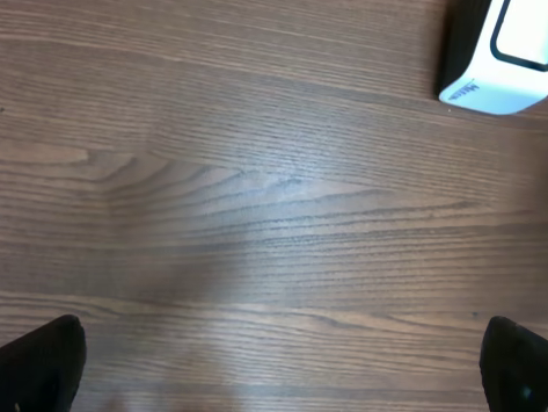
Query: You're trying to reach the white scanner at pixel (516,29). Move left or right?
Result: The answer is right.
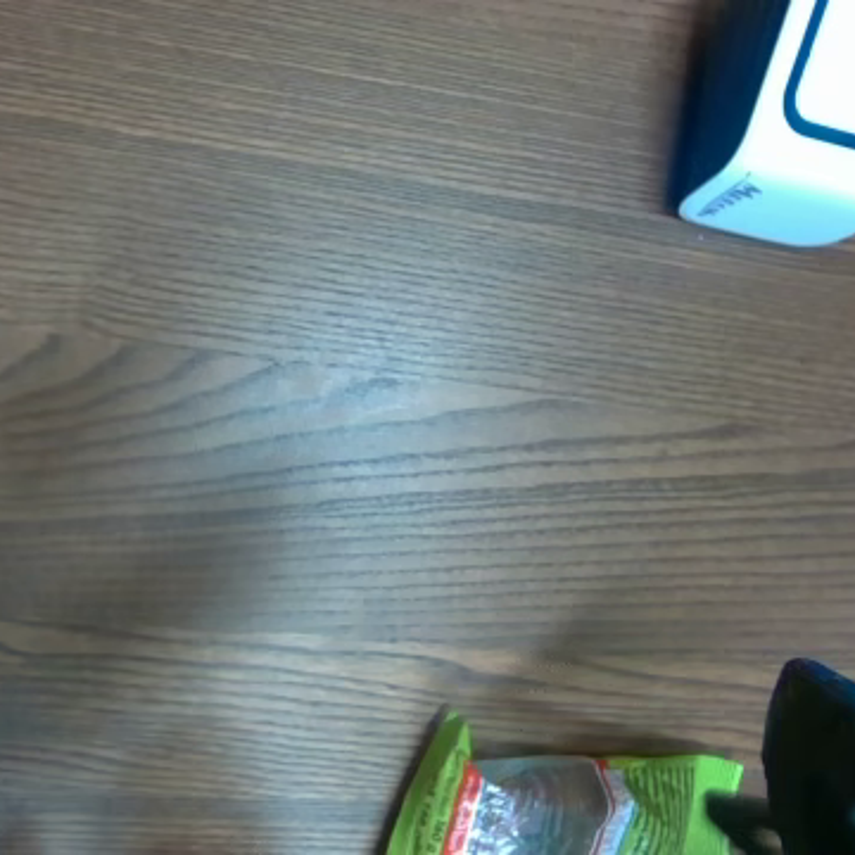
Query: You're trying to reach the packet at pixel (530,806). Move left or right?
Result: The answer is right.
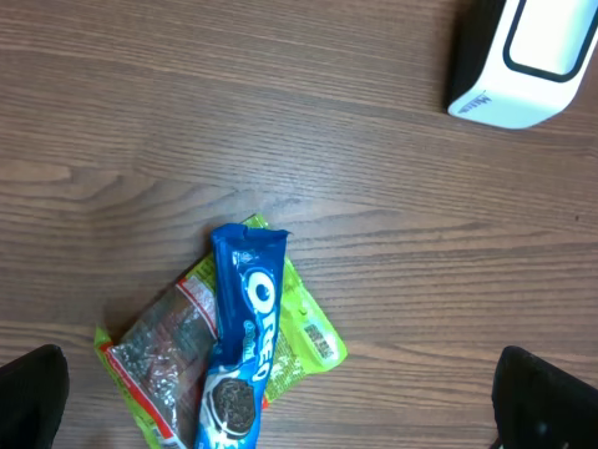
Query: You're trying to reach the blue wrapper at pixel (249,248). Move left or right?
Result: The answer is left.
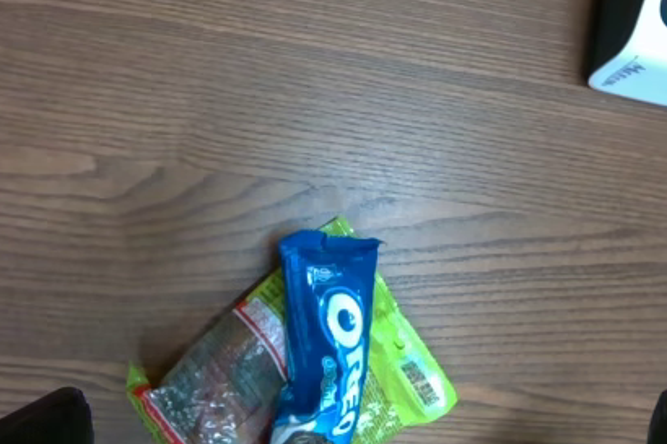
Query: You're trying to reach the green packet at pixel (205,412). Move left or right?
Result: The answer is left.
